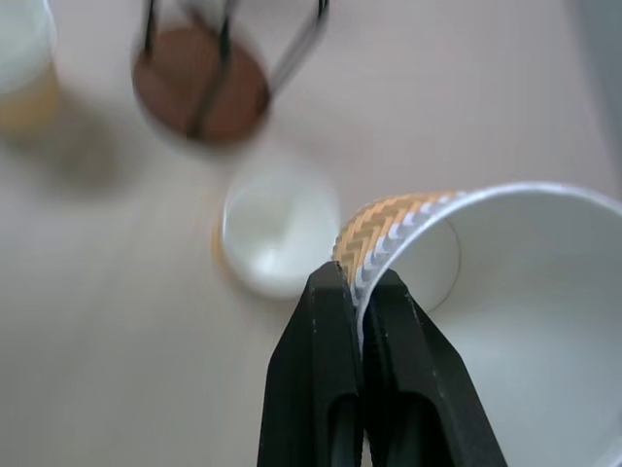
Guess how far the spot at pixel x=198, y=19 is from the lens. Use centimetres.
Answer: It's about 30.3 centimetres away.
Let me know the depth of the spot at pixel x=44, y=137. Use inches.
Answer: Depth: 9.8 inches.
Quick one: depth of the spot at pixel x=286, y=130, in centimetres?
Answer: 33.5 centimetres from the camera.
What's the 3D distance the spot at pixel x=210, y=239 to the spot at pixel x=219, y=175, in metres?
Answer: Approximately 0.052 metres.
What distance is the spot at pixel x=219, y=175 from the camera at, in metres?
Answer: Looks like 0.302 metres.
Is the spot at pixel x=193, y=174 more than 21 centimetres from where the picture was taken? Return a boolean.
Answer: True
